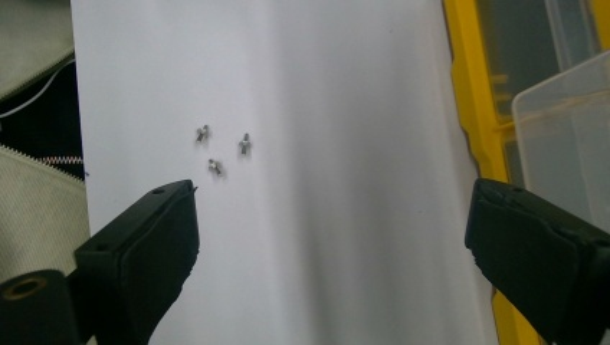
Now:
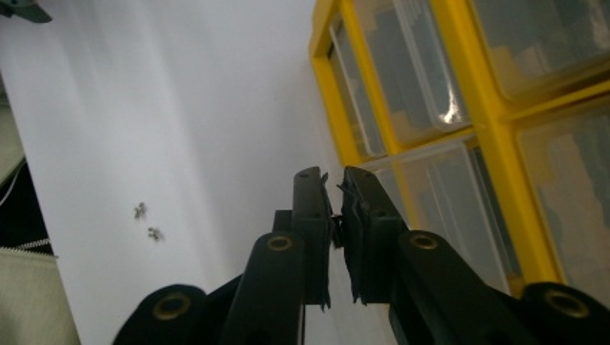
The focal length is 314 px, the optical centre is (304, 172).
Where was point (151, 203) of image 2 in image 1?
[218, 128]
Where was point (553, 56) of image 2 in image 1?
out of view
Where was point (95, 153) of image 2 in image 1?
[161, 54]
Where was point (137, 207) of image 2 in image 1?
[200, 129]
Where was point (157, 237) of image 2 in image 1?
[219, 172]
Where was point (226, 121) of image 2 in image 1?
[328, 48]
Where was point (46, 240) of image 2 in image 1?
[78, 159]
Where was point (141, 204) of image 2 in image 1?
[206, 127]
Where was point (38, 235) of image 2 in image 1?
[70, 151]
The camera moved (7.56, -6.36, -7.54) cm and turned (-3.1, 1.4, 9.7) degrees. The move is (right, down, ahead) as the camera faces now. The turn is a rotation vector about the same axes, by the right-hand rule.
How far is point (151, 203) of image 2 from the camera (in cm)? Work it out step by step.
Match in image 1: (218, 128)
Lens distortion: small
Corrected for the turn = (218, 128) rotated by (3.1, -1.4, -9.7) degrees = (201, 126)
Parallax in y = 126 - 203 = -77 px
Pixels from centre = 126 - 172 = -46 px
Depth = (focal length · move down - pixels from centre · move ahead) / parallax = (314 · (-6.36) - (-46) · (-7.54)) / (-77) = (-1997.04 - 346.84) / (-77) = -2343.88 / (-77) = 30.4 cm
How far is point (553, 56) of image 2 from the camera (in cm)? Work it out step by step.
Match in image 1: out of view, so can't triangulate
Depth ≈ 10.6 cm
